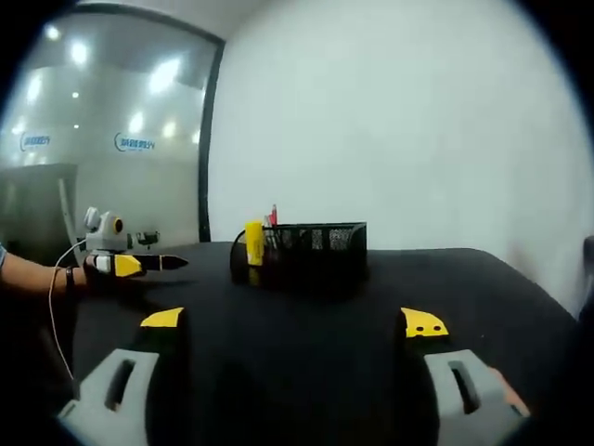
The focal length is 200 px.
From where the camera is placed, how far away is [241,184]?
89.0 centimetres

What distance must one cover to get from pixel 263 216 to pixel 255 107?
1.756 ft

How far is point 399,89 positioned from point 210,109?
1080 mm

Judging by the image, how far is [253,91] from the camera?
0.833 metres

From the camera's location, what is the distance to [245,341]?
153mm

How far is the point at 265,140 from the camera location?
0.800 meters

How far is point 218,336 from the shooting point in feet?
0.510

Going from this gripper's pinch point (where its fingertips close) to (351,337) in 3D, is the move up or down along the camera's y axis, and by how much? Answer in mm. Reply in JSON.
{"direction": "down", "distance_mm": 49}

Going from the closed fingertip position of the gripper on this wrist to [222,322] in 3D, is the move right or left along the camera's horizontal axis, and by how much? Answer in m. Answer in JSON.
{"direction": "left", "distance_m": 0.089}

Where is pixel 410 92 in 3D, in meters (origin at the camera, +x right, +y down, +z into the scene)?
(0.390, -0.435, 0.467)

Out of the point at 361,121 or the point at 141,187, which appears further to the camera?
the point at 141,187

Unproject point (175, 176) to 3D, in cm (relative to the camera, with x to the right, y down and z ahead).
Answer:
(-64.8, -25.1, 91.5)

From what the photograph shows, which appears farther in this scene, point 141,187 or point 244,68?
point 244,68

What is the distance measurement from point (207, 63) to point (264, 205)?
119.6cm

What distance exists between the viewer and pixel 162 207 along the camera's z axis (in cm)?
85.9

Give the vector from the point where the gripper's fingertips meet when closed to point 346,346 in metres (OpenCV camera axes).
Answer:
(0.033, 0.050, 0.012)

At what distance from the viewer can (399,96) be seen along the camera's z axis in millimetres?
492

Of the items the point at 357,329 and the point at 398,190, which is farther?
the point at 398,190

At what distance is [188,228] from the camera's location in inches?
38.94

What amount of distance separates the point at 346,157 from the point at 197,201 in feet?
2.790

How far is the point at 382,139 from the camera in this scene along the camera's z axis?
547 mm

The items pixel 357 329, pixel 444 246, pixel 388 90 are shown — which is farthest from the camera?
pixel 388 90

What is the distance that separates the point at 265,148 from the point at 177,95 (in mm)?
735

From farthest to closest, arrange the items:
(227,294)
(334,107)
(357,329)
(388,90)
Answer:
(334,107), (388,90), (227,294), (357,329)

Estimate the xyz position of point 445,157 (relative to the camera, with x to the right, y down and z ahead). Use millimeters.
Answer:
(457, -195, 440)

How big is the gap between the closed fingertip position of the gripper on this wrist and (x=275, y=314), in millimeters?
99

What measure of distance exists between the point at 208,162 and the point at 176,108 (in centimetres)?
41.1
